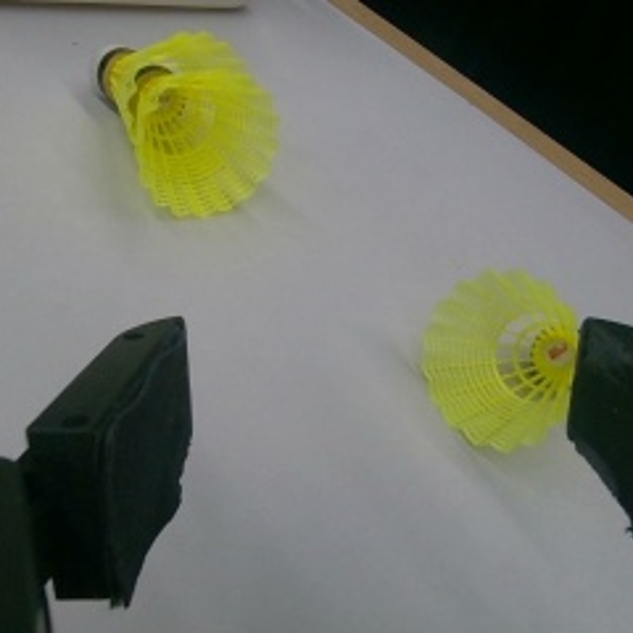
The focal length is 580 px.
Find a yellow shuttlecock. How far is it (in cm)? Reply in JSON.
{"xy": [183, 90], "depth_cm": 26.7}
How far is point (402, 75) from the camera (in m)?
0.446
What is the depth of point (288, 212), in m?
0.280
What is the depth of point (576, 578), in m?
0.195
